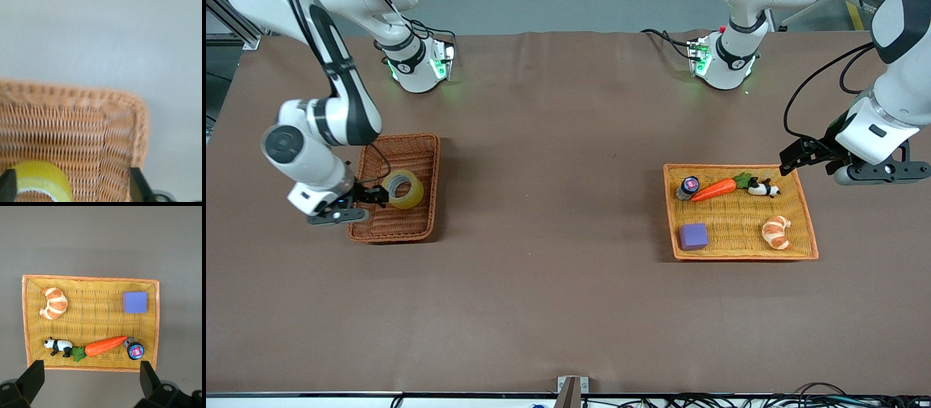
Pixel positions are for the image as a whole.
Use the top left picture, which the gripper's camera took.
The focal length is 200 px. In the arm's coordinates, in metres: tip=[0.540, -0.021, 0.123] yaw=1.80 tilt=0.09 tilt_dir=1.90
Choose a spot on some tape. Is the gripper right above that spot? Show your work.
Tape: pixel (43, 187)
Spot straight below the gripper: (70, 133)
Offset right in the image: about -0.034 m
Offset up in the image: about -0.052 m
Image right, in the arm's axes = (cos(yaw), sin(yaw)) = (cos(1.80), sin(1.80)) = (-0.227, 0.974)
Image up, in the arm's axes = (-sin(yaw), cos(yaw)) = (-0.974, -0.227)
Move = offset right * image right + offset up * image up = -0.034 * (-0.227, 0.974) + (-0.052) * (-0.974, -0.227) = (0.058, -0.021) m
Goal = tip + move = (0.540, -0.021) + (0.058, -0.021) = (0.598, -0.042) m
Length of the move = sqrt(0.058^2 + (-0.021)^2) = 0.062 m
Lined up (within 0.02 m)? 0.062 >= 0.02, so no
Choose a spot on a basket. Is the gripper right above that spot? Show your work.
Basket: pixel (74, 99)
Spot straight below the gripper: (70, 133)
Offset right in the image: about 0.006 m
Offset up in the image: about 0.052 m
Image right, in the arm's axes = (cos(yaw), sin(yaw)) = (cos(1.80), sin(1.80)) = (-0.227, 0.974)
Image up, in the arm's axes = (-sin(yaw), cos(yaw)) = (-0.974, -0.227)
Move = offset right * image right + offset up * image up = 0.006 * (-0.227, 0.974) + 0.052 * (-0.974, -0.227) = (-0.052, -0.006) m
Goal = tip + move = (0.540, -0.021) + (-0.052, -0.006) = (0.488, -0.027) m
Length of the move = sqrt((-0.052)^2 + (-0.006)^2) = 0.052 m
Lined up (within 0.02 m)? 0.052 >= 0.02, so no
